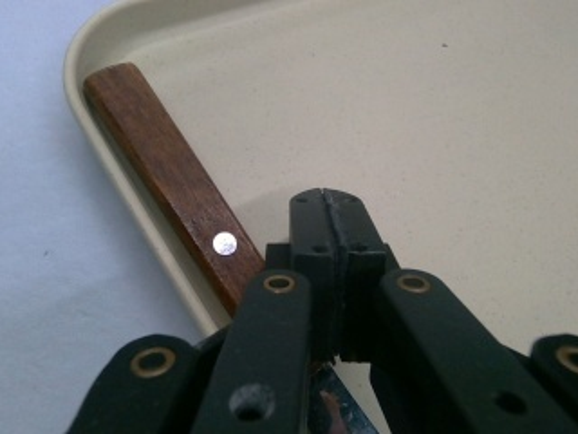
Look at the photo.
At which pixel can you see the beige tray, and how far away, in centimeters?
(484, 136), 15 cm
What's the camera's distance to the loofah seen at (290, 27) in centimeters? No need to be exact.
I can't see the loofah here.
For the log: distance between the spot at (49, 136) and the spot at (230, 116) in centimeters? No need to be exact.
Estimated: 5 cm.
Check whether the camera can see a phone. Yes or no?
no
